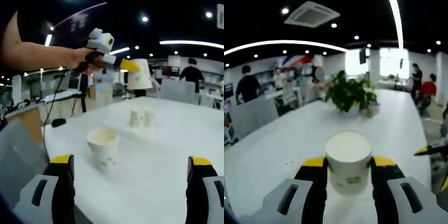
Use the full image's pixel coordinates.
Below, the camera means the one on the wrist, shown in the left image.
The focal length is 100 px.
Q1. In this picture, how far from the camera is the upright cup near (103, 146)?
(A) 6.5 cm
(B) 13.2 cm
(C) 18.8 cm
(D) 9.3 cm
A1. (C)

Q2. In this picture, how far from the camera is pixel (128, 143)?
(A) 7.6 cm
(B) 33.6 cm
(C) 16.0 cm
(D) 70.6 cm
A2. (B)

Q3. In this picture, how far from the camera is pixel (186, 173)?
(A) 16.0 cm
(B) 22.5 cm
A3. (A)

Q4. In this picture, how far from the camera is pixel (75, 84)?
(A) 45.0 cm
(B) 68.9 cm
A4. (B)

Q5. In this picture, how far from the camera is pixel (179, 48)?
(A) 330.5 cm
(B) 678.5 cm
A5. (A)

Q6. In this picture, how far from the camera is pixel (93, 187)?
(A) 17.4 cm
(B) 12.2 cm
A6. (A)

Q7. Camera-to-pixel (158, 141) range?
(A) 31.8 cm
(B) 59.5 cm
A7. (A)

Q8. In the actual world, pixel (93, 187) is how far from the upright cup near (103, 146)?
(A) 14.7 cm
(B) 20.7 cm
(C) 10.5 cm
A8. (C)

